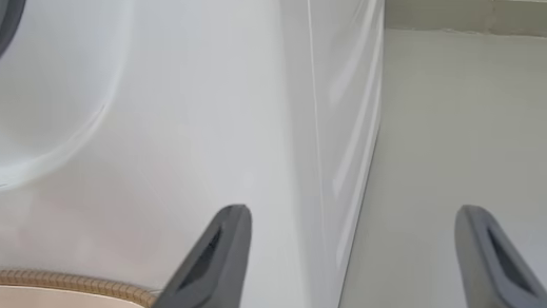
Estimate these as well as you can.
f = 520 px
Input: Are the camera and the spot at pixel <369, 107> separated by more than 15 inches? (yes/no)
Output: yes
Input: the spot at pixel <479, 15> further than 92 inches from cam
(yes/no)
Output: no
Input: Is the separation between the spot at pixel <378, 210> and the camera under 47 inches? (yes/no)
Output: yes
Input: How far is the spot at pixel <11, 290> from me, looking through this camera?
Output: 18.4 inches
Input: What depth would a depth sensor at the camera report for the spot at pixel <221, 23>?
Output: 10.4 inches
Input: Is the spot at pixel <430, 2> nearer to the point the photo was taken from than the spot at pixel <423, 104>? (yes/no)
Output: no
